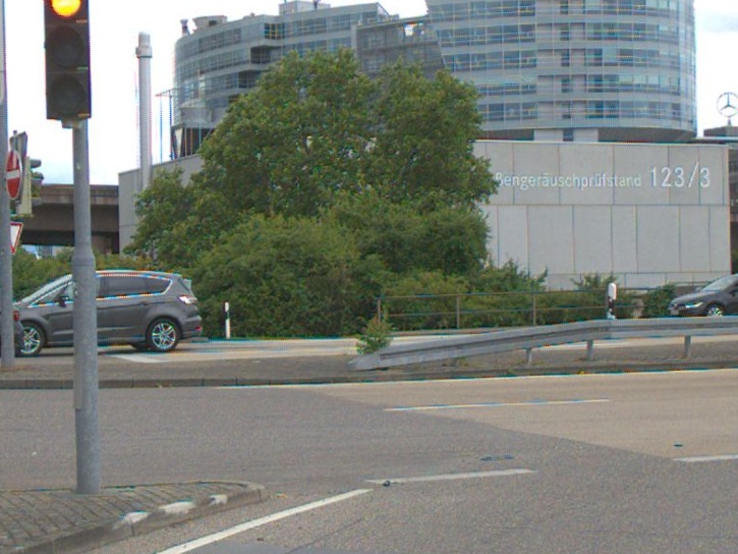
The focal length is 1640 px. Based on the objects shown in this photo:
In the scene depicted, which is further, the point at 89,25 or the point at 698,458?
the point at 698,458

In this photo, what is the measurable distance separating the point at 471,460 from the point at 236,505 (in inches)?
140

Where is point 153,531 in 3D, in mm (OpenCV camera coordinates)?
(-1298, 1455, 9814)

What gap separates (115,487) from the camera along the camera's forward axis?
11757mm

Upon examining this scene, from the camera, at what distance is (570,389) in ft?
74.0

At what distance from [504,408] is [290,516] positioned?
8994mm

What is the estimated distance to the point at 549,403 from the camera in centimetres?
2011

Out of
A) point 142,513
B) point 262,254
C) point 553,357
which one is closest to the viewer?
point 142,513

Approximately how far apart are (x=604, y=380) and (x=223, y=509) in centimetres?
1400

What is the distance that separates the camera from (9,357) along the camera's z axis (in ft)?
85.8

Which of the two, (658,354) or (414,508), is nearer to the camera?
(414,508)

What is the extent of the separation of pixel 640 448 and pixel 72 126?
21.8 ft

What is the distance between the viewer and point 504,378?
2471 cm

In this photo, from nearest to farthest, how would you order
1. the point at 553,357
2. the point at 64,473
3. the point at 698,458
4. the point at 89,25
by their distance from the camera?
the point at 89,25, the point at 64,473, the point at 698,458, the point at 553,357

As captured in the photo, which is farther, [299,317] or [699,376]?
[299,317]

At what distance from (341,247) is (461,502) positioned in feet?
133

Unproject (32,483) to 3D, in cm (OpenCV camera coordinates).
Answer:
(-265, 155, 1281)

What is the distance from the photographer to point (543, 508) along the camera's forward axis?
11128 millimetres

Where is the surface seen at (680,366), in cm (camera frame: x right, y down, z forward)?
(503, 138, 2691)

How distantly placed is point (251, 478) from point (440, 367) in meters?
12.6

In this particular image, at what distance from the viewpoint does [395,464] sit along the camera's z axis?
13995 mm

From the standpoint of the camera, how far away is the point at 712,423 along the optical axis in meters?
17.7

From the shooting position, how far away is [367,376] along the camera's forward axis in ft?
80.2
